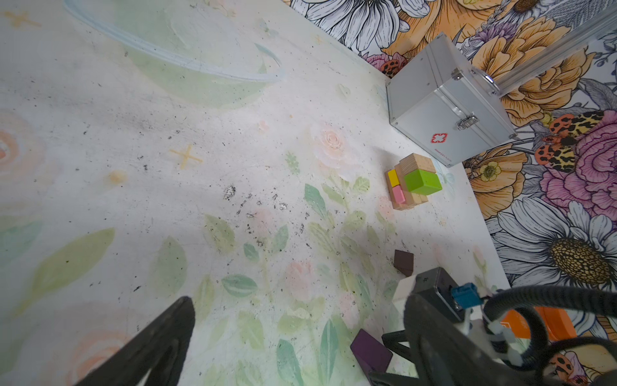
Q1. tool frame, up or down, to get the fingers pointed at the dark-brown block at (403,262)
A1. Down

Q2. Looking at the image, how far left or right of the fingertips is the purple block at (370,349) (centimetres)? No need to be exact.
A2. Right 8 centimetres

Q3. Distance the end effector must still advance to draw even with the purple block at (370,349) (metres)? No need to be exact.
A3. 0.09 metres

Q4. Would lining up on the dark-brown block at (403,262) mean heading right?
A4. Yep

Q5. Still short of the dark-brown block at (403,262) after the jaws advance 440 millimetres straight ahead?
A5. Nope

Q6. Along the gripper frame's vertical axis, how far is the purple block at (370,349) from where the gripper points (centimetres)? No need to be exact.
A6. Down 19 centimetres

